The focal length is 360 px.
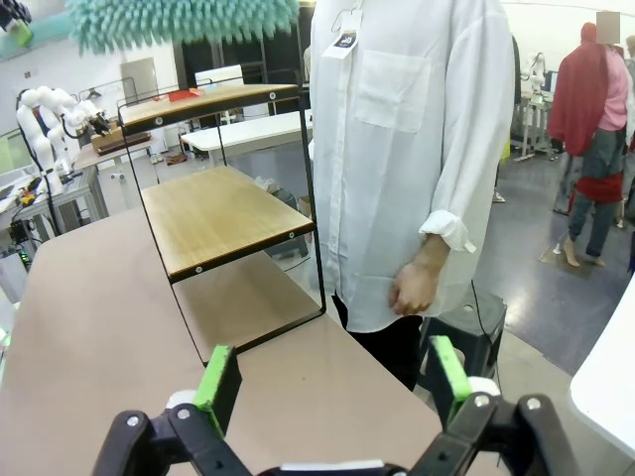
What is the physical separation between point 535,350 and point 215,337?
148.3 cm

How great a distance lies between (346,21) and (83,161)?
2194 millimetres

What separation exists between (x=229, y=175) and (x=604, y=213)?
84.15 inches

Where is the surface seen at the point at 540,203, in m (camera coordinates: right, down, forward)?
(1.959, -0.370, 2.708)

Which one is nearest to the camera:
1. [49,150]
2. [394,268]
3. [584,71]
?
[394,268]

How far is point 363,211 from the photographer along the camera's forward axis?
24.83 inches

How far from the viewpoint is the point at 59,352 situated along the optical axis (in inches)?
19.80

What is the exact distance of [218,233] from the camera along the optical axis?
47.8 cm

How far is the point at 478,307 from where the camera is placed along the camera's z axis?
117.3cm

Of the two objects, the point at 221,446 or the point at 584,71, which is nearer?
the point at 221,446

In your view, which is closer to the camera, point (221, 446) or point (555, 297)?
point (221, 446)

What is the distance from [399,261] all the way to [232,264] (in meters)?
0.33

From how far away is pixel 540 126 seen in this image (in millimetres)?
3891

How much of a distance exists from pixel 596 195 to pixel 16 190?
3.78m

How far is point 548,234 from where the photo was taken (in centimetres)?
223.7

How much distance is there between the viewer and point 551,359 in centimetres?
132.1

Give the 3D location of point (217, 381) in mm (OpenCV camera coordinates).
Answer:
(-34, 46, 112)

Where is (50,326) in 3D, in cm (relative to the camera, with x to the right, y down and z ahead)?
(-54.2, 16.4, 56.7)

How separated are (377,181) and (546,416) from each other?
537 mm

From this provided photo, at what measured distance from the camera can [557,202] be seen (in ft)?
8.30

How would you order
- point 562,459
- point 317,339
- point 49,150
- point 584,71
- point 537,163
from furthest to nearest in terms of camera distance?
1. point 537,163
2. point 49,150
3. point 584,71
4. point 317,339
5. point 562,459

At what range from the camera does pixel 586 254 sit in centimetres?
187.2

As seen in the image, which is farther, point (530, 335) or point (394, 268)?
point (530, 335)
